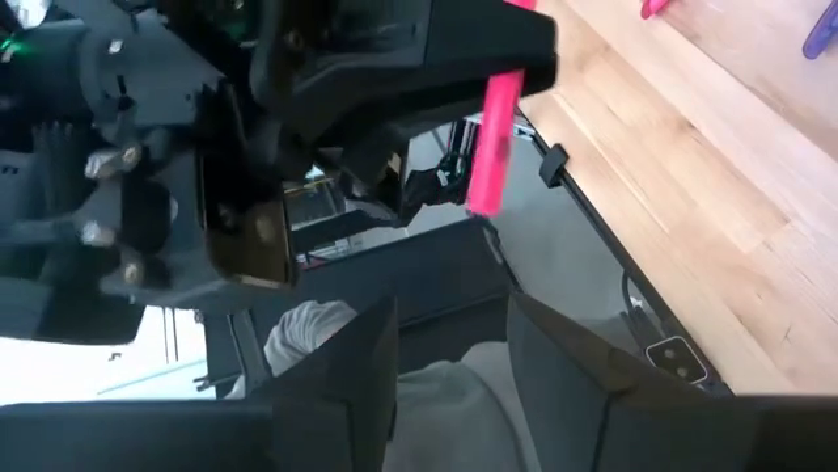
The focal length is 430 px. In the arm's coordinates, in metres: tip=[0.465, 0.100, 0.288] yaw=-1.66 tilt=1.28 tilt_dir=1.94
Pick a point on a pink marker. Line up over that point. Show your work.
Pink marker: pixel (485, 201)
Where the gripper would land: right of the image
Offset right in the image ≈ -0.021 m
Offset up in the image ≈ 0.016 m
Image right, in the arm's axes = (cos(yaw), sin(yaw)) = (cos(-1.66), sin(-1.66)) = (-0.089, -0.996)
Image up, in the arm's axes = (-sin(yaw), cos(yaw)) = (0.996, -0.089)
Move = offset right * image right + offset up * image up = -0.021 * (-0.089, -0.996) + 0.016 * (0.996, -0.089) = (0.018, 0.019) m
Goal = tip + move = (0.465, 0.100) + (0.018, 0.019) = (0.483, 0.119) m
Length of the move = sqrt(0.018^2 + 0.019^2) = 0.026 m
Lined up already (within 0.02 m)? 0.026 >= 0.02, so no
